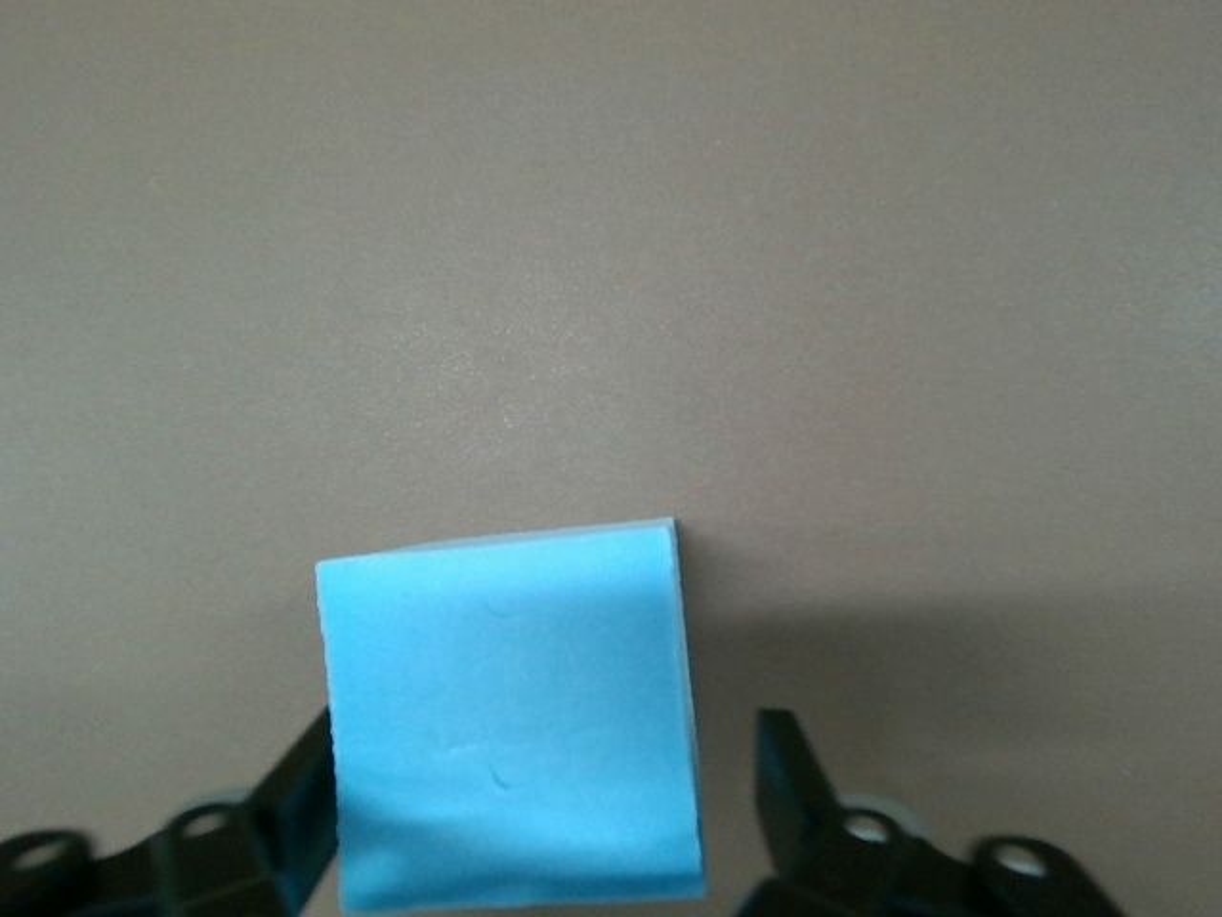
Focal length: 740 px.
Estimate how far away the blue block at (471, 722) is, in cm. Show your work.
Actual span ≈ 6.0 cm
Opposite edges: (332, 733), (692, 707)
Apparent span = √((692 - 332)² + (733 - 707)²) = 361 px
Distance = focal length · actual span / apparent span = 740 · 6.0 / 361 = 12.3 cm
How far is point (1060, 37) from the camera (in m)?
0.181
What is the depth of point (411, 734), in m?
0.121
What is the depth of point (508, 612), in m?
0.121
